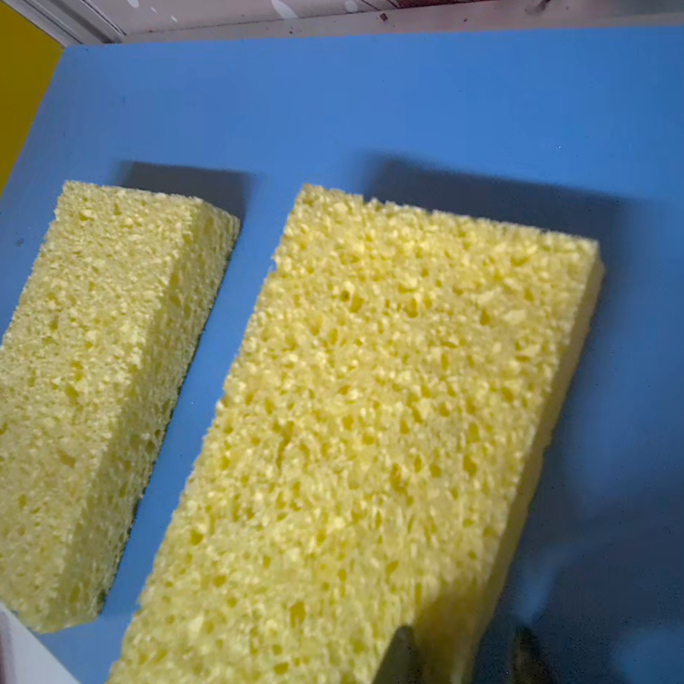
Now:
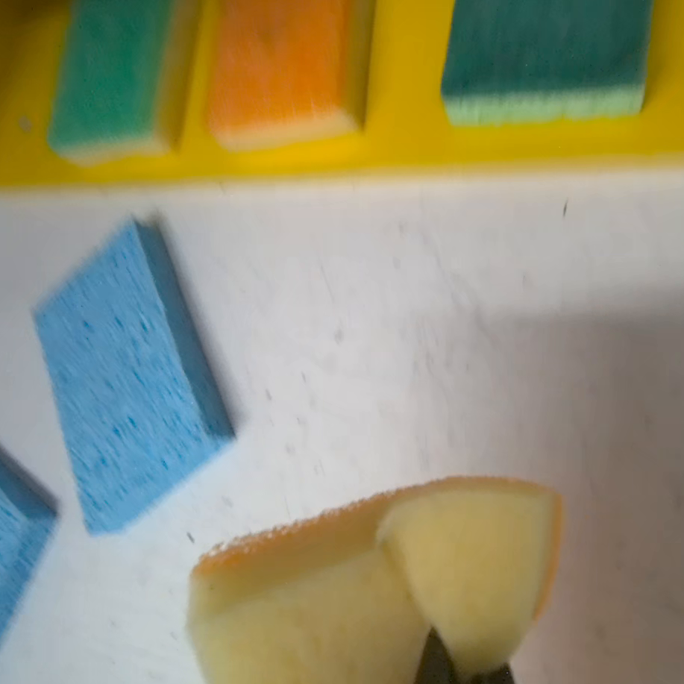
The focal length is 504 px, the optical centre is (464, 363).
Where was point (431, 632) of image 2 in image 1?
moved
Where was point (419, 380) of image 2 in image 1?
out of view
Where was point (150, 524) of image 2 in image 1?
out of view
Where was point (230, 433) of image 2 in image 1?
out of view
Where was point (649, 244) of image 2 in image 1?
out of view
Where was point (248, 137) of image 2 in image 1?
hidden
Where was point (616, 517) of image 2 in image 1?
out of view
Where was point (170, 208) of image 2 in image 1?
hidden
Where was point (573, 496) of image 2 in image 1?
out of view
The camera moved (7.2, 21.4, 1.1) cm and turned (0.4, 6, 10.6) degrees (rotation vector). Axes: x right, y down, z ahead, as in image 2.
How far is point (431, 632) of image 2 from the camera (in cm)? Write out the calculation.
In image 1: it moved, so can't triangulate
Depth by eye ≈ 8.9 cm
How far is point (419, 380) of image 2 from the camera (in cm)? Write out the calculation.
In image 1: out of view, so can't triangulate
Depth by eye ≈ 19.8 cm
